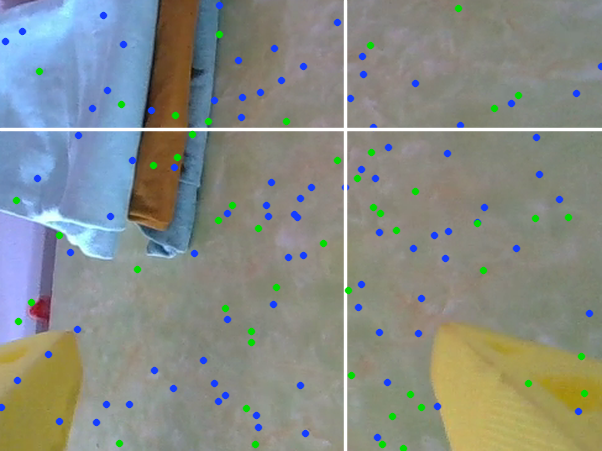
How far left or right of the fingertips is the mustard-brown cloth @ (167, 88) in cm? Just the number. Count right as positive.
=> -7.5
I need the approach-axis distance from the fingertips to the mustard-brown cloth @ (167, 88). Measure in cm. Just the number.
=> 35.8
